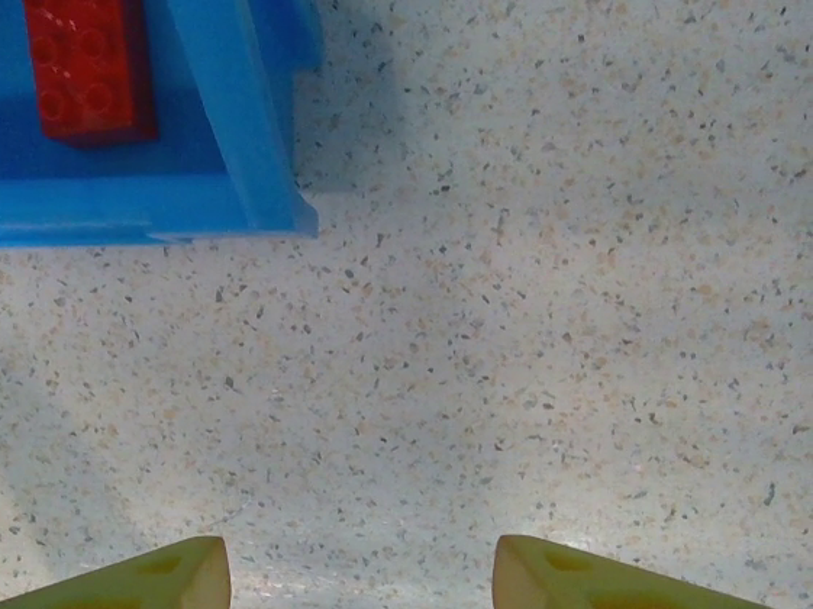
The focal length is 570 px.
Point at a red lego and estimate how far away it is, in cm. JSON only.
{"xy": [90, 54], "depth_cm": 17.6}
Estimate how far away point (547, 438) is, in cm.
19.8
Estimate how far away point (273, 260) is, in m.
0.201
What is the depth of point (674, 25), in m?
0.178
